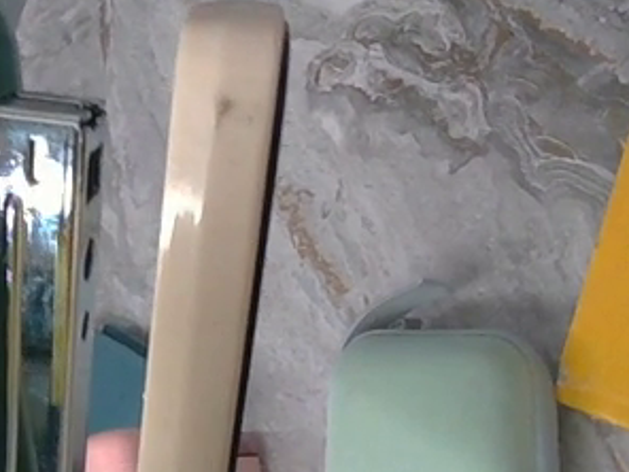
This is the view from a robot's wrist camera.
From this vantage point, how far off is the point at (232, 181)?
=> ~90 millimetres.
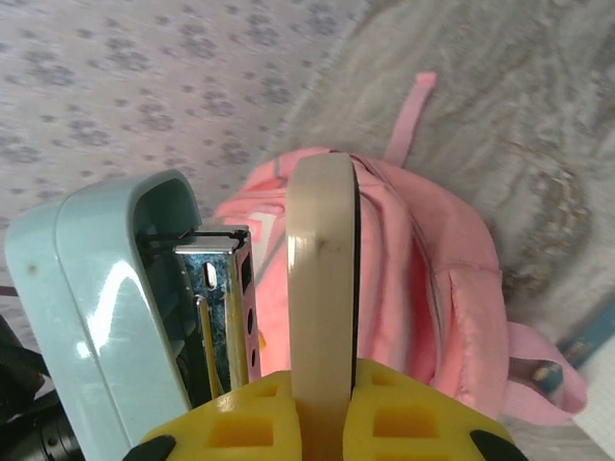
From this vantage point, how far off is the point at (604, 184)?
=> ~296 millimetres.
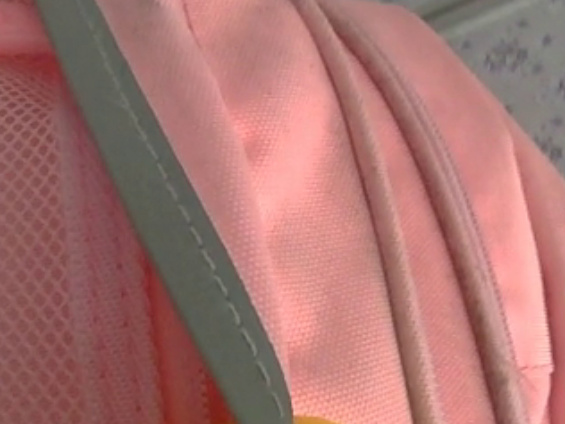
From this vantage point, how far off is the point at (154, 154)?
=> ~88 millimetres.
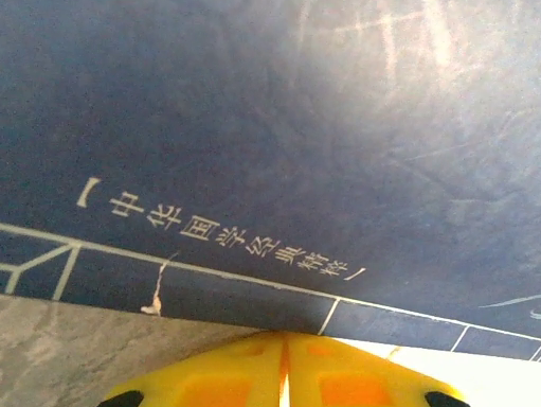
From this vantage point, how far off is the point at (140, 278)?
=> ~70 millimetres.
